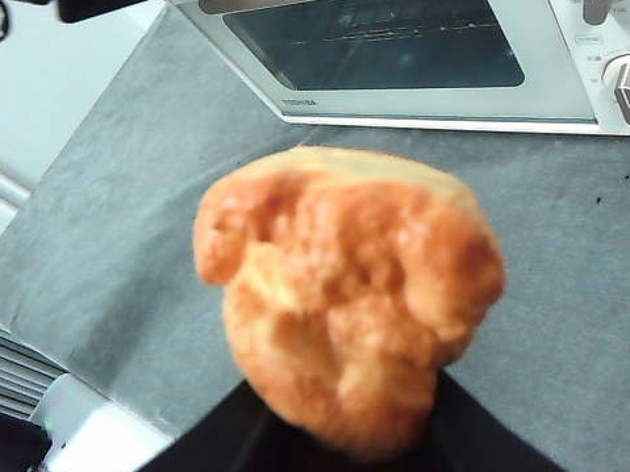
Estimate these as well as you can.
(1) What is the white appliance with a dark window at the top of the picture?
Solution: It looks like a toaster oven.
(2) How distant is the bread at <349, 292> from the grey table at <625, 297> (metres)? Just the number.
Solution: 0.304
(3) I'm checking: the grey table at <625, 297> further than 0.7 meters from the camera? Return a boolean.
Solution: false
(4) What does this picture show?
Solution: A golden-brown piece of bread or pastry is held by a dark gripper above a grey surface, with a white Toshiba oven behind it.
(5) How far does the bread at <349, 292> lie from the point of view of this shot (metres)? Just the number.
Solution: 0.082
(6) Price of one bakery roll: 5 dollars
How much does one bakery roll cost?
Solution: One bakery roll costs 5 dollars.
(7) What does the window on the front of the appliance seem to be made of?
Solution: Dark, see-through glass
